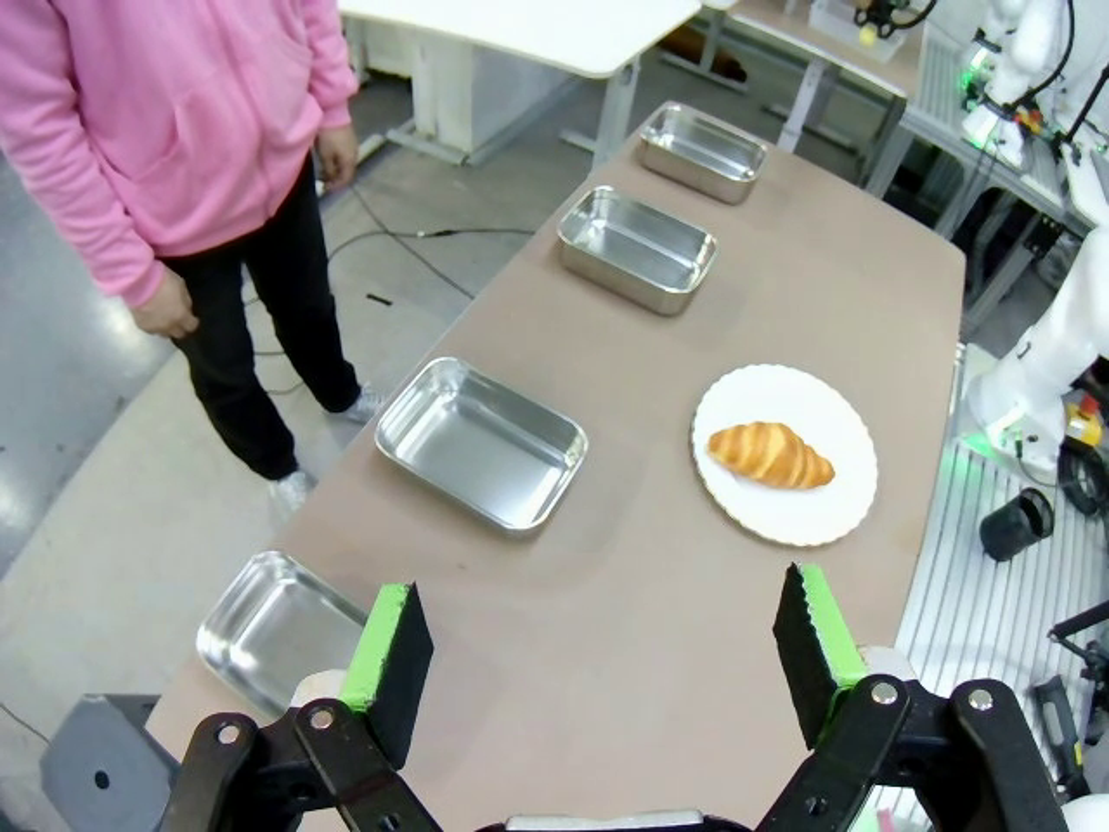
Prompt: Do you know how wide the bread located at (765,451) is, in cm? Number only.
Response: 6.6

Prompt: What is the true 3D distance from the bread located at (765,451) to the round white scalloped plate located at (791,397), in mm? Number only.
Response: 112

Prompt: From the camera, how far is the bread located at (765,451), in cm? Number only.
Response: 62.5

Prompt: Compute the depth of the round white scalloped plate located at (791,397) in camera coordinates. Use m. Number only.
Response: 0.699

